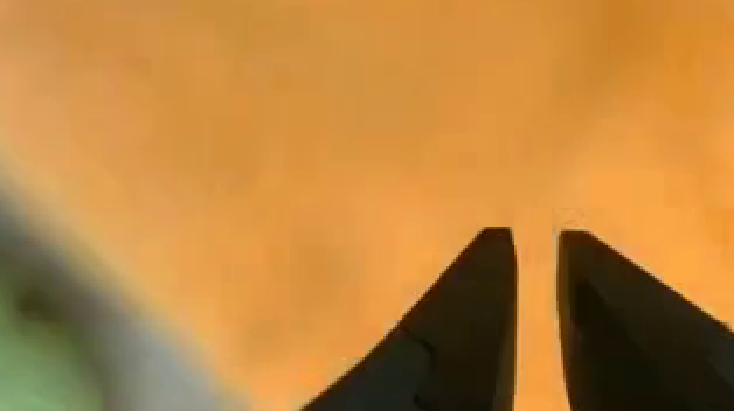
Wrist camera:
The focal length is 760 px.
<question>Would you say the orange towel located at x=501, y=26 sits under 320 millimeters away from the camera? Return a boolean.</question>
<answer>True</answer>
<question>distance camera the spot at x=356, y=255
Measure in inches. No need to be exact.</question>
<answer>6 inches.</answer>
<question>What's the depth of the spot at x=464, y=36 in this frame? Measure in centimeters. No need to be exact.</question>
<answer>13 centimeters.</answer>
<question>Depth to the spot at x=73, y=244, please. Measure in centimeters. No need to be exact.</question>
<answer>14 centimeters.</answer>
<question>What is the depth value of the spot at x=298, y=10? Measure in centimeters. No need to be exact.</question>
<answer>13 centimeters.</answer>
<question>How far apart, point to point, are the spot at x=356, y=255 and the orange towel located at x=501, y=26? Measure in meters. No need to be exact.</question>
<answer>0.05 meters.</answer>
